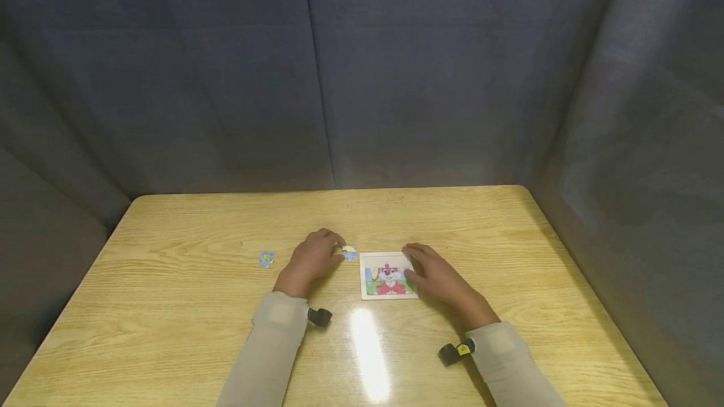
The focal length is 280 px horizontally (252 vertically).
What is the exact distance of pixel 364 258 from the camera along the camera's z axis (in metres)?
0.588

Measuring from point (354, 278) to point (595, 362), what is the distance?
42.7 centimetres

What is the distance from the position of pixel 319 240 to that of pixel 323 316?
14.6cm

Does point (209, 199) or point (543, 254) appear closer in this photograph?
point (543, 254)

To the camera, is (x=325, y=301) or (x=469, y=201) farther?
(x=469, y=201)

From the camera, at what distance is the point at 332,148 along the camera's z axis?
627 millimetres

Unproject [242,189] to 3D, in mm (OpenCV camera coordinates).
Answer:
(-288, -39, 695)

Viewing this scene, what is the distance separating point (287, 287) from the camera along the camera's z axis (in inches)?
18.00

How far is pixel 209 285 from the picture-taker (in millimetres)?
544

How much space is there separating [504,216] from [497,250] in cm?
11.3

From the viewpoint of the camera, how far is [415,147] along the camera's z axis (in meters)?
0.645

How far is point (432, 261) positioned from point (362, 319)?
0.171m

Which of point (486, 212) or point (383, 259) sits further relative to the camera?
point (486, 212)

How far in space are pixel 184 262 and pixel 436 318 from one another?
1.671ft

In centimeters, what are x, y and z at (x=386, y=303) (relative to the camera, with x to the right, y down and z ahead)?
(4.9, 20.2, 52.4)

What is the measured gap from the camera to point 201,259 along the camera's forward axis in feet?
1.915

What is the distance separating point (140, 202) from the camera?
67.6 centimetres

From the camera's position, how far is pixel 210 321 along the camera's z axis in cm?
49.9

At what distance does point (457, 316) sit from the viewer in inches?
18.91

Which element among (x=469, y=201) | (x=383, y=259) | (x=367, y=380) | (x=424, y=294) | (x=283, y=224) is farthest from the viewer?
(x=469, y=201)

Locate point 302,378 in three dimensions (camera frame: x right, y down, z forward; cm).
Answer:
(-9.0, 30.2, 44.5)

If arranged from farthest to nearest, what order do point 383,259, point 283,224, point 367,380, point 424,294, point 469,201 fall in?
point 469,201 > point 283,224 > point 383,259 > point 424,294 > point 367,380

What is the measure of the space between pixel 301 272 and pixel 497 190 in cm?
55.3
